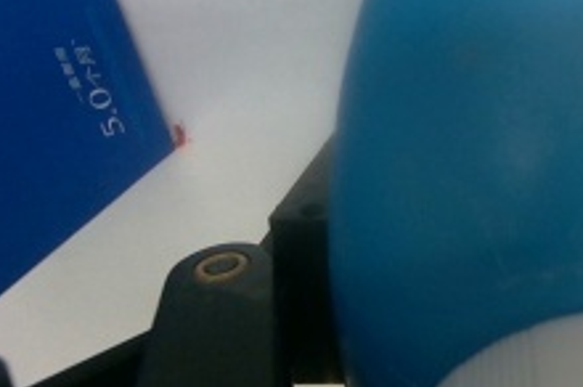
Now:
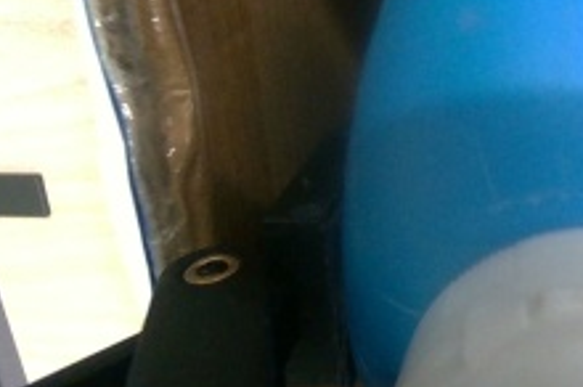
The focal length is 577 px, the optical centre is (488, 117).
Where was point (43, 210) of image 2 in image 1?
out of view
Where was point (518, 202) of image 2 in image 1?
moved
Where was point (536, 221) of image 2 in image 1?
moved
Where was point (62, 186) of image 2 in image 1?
out of view
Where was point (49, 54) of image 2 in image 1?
out of view
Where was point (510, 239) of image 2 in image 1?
moved
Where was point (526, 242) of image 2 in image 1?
moved
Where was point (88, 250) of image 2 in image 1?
out of view
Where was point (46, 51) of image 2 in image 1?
out of view
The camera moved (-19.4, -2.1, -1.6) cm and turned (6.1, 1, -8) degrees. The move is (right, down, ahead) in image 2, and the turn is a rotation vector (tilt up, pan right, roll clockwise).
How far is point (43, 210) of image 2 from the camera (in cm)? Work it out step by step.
In image 1: out of view, so can't triangulate
Depth by eye ≈ 26.6 cm
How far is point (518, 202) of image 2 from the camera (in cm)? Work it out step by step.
In image 1: it moved, so can't triangulate
Depth by eye ≈ 6.8 cm
